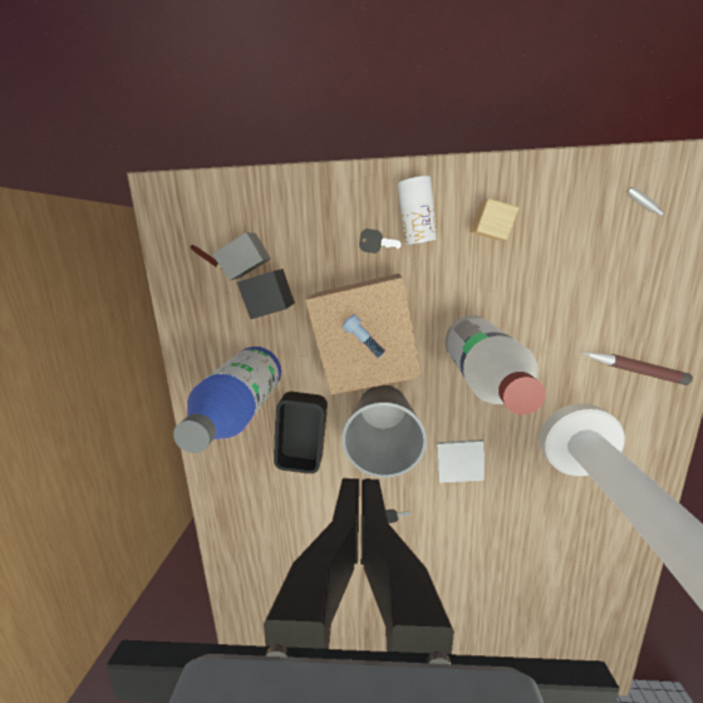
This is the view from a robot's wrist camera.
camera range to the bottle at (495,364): 29.1 centimeters
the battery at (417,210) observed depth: 35.5 centimeters
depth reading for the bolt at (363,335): 35.3 centimeters
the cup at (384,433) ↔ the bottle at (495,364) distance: 19.7 centimeters
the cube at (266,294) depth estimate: 38.1 centimeters
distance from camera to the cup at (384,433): 44.8 centimeters
